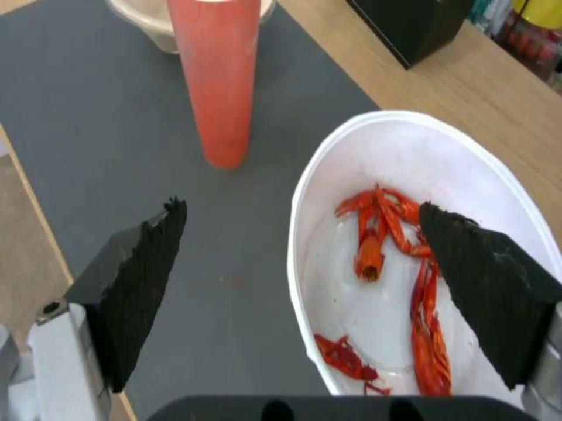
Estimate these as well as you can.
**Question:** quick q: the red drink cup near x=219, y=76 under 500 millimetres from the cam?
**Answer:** Yes

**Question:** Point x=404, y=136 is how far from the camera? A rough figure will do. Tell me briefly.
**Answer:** 292 millimetres from the camera.

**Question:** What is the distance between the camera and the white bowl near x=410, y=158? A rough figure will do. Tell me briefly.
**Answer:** 307 millimetres from the camera.

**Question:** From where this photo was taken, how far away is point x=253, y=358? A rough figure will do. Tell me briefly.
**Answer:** 273 millimetres from the camera.

